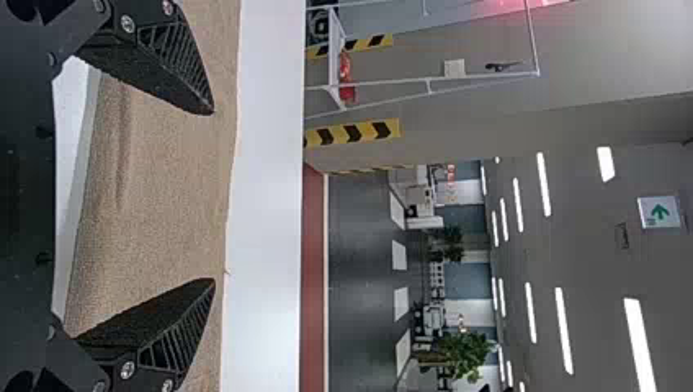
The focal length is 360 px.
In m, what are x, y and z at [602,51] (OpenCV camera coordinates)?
(1.407, -0.805, 1.974)

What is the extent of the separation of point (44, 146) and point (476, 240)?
13.010 meters

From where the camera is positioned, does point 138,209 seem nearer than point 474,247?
Yes

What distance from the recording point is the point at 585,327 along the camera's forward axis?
180.60 inches

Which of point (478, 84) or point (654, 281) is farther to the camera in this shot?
point (654, 281)

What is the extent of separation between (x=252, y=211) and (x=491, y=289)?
498.80 inches

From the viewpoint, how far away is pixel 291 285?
569 mm

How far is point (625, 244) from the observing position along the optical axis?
3.340m

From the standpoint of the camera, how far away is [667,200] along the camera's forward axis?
2.524 m

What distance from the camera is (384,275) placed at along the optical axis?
18.673 ft

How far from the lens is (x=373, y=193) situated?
5.372 meters

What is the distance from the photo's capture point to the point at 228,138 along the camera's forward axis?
41.2 cm

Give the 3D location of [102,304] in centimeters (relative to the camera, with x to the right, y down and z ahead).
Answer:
(-18.0, 8.0, 25.4)

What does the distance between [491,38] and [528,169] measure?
225.69 inches

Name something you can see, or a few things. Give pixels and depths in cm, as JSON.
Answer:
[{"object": "towel", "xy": [156, 188], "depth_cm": 30.9}]

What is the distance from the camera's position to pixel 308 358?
2.646 meters

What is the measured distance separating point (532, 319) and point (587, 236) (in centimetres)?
367.1

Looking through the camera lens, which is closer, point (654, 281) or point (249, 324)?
point (249, 324)
